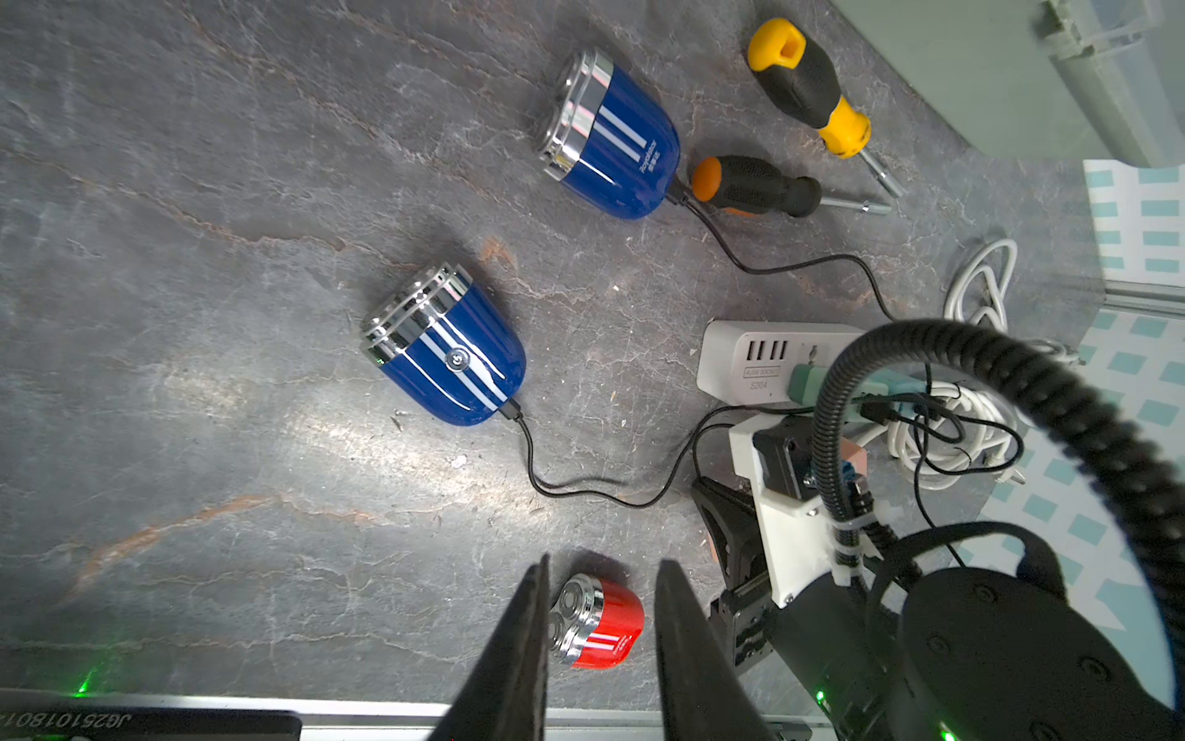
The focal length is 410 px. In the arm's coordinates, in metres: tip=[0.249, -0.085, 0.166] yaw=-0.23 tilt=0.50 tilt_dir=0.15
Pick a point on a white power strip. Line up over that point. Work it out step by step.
White power strip: at (750, 353)
Going straight down, the gripper lands at: (482, 403)
Gap right in the image: about 0.173 m
Gap up in the image: about 0.002 m
Image right, in the arm's axes = (cos(yaw), sin(yaw)) = (cos(-0.23), sin(-0.23)) = (0.974, -0.228)
Image up, in the arm's axes = (-sin(yaw), cos(yaw)) = (0.228, 0.974)
Move = gap right * image right + gap up * image up = 0.173 * (0.974, -0.228) + 0.002 * (0.228, 0.974) = (0.169, -0.037) m
New position = tip + move = (0.249, -0.085) + (0.169, -0.037) = (0.418, -0.122) m
Length of the move = sqrt(0.169^2 + (-0.037)^2) = 0.173 m
Lined up already (within 0.02 m)? 0.173 >= 0.02, so no
